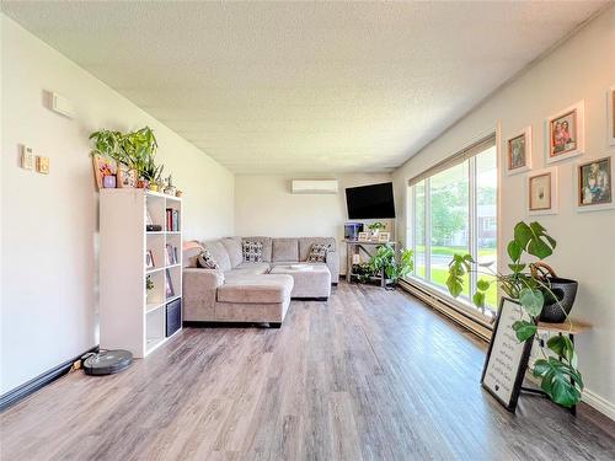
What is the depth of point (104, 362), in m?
2.402
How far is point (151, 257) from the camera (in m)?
2.893
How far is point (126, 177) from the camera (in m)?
2.711
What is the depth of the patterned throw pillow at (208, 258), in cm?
370.3
